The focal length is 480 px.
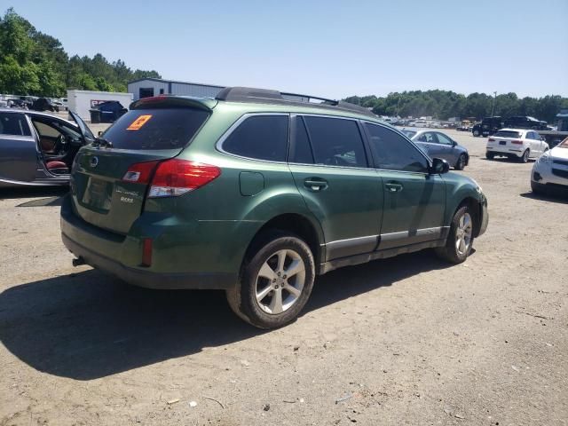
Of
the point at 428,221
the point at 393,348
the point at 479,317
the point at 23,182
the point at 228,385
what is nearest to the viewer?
the point at 228,385

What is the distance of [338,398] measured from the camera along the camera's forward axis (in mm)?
3029

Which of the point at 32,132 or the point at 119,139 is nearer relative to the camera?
the point at 119,139

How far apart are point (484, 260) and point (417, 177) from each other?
1.96 m

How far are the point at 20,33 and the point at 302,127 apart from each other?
77.4 m

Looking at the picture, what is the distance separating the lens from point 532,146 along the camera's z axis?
76.9 feet

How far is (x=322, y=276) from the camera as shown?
5.37 meters

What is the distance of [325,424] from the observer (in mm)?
2766

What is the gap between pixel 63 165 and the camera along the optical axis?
9.26 metres

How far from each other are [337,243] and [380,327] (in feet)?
2.64

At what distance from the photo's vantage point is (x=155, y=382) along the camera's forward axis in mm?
3084

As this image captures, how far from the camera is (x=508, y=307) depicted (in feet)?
15.6

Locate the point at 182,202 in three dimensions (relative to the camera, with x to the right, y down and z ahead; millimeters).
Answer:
(-688, -69, 3264)

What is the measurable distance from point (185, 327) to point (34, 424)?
142 cm

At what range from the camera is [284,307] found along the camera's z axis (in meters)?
3.96

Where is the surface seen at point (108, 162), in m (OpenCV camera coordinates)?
(-1.32, -0.38, 3.64)

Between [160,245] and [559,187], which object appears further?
[559,187]

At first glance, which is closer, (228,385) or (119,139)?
(228,385)

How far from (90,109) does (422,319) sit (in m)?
41.8

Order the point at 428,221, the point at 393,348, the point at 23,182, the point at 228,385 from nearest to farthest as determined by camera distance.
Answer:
the point at 228,385 < the point at 393,348 < the point at 428,221 < the point at 23,182

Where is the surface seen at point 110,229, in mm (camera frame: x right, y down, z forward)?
(-1290, 122, 3584)

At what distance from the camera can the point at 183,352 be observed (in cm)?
349

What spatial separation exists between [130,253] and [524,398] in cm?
281
